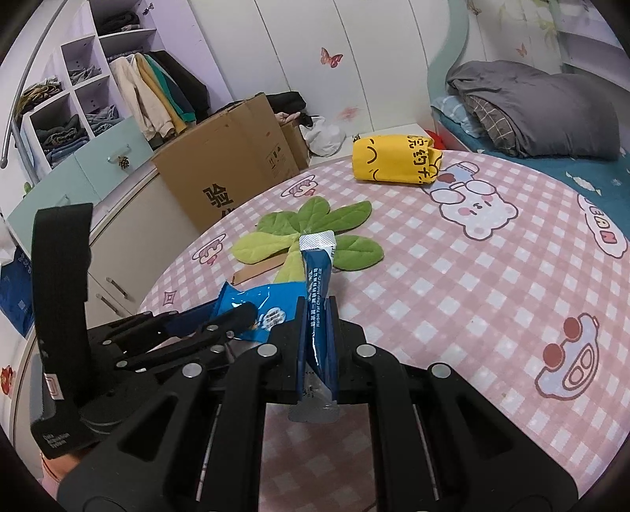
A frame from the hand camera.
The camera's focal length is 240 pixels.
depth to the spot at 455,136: 955 mm.
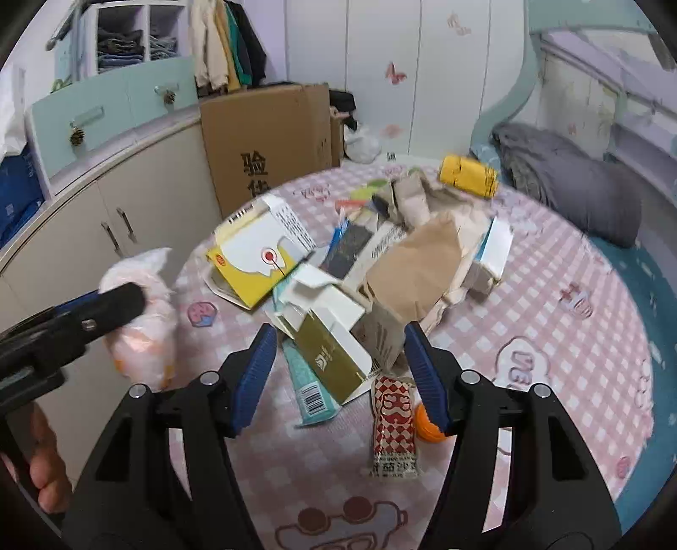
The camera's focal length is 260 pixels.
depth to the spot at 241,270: 195 mm.
